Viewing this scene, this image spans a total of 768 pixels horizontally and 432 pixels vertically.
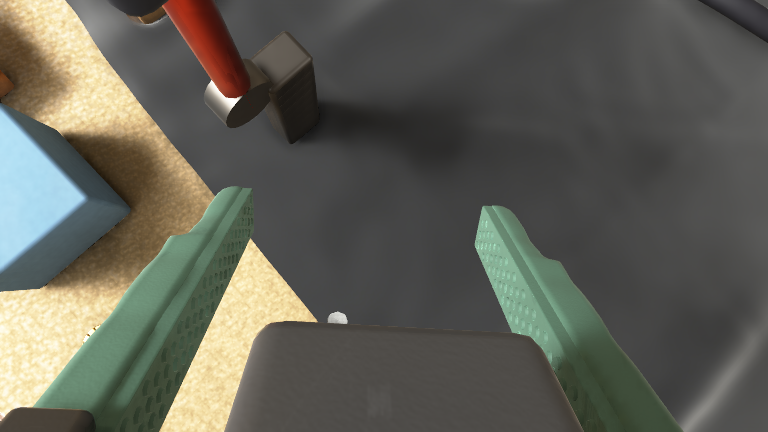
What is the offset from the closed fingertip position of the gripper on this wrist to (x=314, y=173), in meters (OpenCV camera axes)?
(-0.045, -0.031, 0.168)

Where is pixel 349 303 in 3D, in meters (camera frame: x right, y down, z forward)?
(-0.025, 0.063, 0.334)

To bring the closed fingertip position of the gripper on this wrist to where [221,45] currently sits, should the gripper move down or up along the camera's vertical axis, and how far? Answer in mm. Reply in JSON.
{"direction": "up", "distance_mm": 64}

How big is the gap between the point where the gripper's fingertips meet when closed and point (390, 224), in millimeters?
175

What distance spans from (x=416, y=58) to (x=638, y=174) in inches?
7.76

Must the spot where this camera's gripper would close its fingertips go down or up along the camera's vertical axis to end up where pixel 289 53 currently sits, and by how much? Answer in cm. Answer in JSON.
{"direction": "up", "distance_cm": 8.4}

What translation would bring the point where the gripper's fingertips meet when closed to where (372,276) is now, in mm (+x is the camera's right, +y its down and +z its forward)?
(-3, 43, 169)

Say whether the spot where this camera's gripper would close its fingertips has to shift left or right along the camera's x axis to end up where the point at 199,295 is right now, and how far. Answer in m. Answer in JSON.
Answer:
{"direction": "left", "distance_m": 0.038}

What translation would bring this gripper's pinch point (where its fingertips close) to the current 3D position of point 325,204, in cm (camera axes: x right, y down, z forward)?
(-3.6, -0.9, 16.8)

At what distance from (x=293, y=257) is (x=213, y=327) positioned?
0.239 ft

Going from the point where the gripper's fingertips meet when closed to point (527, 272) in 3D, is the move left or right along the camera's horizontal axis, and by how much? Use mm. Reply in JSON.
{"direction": "right", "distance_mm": 45}

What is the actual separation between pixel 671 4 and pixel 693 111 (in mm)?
90

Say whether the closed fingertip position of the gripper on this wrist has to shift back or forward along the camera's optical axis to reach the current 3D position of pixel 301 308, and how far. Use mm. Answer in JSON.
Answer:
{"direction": "forward", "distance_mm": 163}

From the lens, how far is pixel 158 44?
332mm

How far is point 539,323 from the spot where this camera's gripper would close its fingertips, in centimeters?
7.5

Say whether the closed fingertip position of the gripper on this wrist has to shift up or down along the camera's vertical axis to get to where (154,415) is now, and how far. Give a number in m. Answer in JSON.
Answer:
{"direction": "down", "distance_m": 0.037}

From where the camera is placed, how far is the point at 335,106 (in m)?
0.343

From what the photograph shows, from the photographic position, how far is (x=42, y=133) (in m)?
0.291

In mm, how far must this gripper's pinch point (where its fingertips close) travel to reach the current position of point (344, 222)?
172

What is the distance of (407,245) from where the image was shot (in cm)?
34.3
